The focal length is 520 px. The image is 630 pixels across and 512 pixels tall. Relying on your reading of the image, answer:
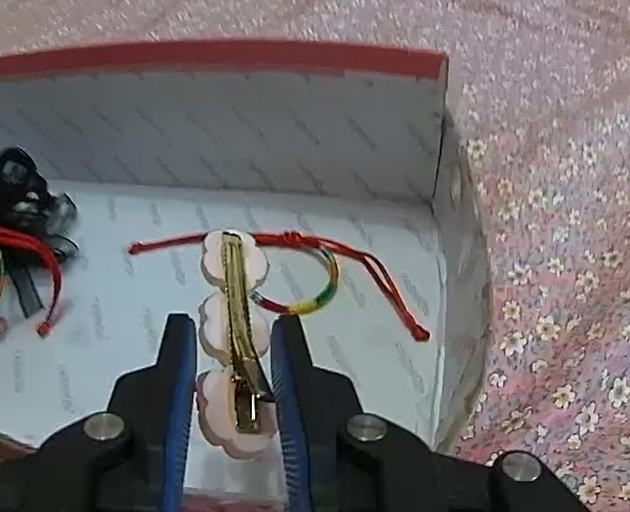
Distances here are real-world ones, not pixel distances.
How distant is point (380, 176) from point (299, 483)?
7.19 inches

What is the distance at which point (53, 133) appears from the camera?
0.845 ft

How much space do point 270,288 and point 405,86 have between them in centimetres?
10.0

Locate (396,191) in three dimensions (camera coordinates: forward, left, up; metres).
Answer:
(0.248, -0.040, 0.031)

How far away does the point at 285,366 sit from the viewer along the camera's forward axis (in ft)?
0.343

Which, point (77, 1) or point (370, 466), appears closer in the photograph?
point (370, 466)

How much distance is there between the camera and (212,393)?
113 mm

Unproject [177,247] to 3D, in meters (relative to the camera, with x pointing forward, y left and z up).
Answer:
(0.239, 0.065, 0.004)

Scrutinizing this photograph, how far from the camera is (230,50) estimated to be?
0.659 ft

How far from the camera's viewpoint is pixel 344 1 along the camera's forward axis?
394mm

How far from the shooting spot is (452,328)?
0.191m

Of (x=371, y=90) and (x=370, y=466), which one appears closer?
(x=370, y=466)

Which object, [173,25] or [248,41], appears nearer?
[248,41]

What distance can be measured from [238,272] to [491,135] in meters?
0.200

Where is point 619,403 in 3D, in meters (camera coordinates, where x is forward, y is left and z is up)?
(0.168, -0.119, -0.059)

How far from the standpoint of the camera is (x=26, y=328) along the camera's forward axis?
0.208 metres

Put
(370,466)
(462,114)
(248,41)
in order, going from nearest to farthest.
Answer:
(370,466)
(248,41)
(462,114)

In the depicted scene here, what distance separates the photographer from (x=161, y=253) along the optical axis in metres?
0.237

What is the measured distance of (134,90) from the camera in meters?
0.227

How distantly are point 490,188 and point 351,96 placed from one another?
90 millimetres

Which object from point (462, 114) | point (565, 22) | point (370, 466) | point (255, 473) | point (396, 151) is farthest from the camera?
point (565, 22)

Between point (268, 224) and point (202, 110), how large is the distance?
63mm

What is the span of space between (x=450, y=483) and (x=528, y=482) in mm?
13
